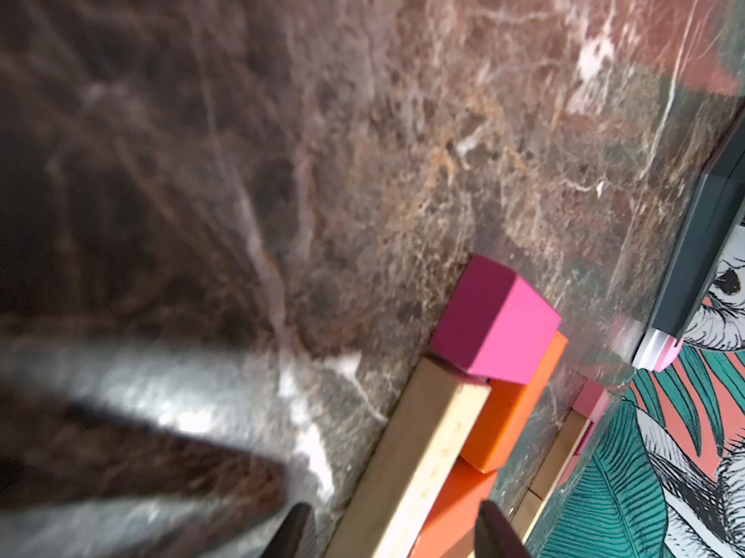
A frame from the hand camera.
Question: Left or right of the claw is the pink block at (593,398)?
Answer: Right

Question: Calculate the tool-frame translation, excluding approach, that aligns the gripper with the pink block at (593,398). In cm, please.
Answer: Right 17cm; down 14cm

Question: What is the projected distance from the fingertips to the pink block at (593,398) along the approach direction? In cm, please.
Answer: Roughly 21cm

